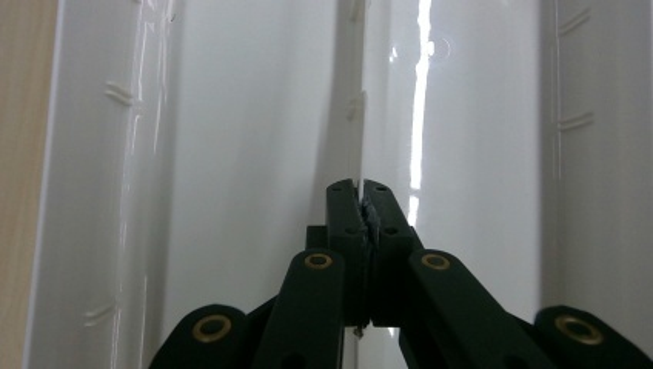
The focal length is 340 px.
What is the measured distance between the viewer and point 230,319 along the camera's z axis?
6.1 cm

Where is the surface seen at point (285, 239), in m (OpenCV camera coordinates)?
(-0.022, 0.029, 0.180)

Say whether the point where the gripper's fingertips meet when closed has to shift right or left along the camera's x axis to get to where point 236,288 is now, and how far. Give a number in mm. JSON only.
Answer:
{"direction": "left", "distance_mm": 57}

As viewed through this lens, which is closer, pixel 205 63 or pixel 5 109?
pixel 205 63

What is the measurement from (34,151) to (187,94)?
0.610 ft

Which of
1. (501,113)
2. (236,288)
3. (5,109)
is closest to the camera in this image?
(236,288)

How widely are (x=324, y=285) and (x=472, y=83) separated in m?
0.176

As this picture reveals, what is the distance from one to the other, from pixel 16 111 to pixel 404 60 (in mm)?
314

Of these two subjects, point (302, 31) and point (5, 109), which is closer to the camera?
point (302, 31)

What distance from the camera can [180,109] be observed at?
18.2cm

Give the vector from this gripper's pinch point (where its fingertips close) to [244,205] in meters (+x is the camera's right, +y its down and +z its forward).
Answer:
(-0.054, 0.004, 0.067)

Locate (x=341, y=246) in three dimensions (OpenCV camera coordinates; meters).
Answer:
(0.004, 0.015, 0.083)

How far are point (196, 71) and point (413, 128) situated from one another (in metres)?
0.126

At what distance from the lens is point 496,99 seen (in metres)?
0.199

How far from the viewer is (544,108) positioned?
20.0 cm

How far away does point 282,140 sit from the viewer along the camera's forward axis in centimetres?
18.6

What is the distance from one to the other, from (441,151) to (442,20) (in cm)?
8.0

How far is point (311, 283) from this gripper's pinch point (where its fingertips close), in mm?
49

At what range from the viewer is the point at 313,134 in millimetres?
187

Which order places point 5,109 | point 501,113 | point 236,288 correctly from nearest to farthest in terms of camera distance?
point 236,288, point 501,113, point 5,109

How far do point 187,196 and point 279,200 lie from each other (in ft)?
0.161

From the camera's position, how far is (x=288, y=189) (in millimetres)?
183

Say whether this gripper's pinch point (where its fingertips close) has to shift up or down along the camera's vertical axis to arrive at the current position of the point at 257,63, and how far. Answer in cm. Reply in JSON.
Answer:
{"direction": "up", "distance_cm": 7.6}

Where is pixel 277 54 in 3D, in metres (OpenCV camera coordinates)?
(-0.028, -0.074, 0.190)

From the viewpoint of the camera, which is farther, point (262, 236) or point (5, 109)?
point (5, 109)

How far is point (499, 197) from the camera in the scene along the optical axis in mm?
194

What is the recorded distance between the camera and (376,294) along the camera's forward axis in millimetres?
84
